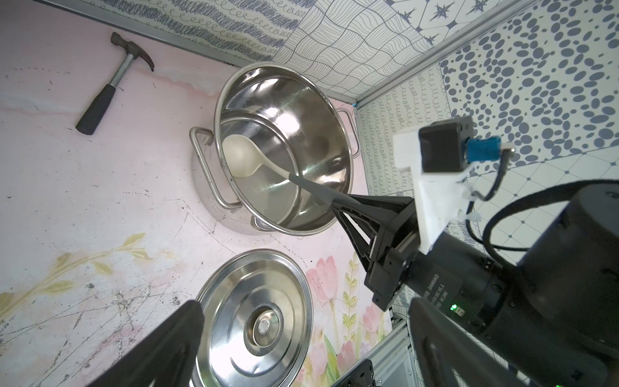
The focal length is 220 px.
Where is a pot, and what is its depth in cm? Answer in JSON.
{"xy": [274, 108], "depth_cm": 45.9}
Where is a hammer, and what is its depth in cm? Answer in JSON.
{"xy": [91, 118], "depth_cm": 31.5}
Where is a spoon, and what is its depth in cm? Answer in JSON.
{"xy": [243, 155], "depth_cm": 39.1}
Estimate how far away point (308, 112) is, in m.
0.448
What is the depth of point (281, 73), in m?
0.368
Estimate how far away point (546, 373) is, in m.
0.130
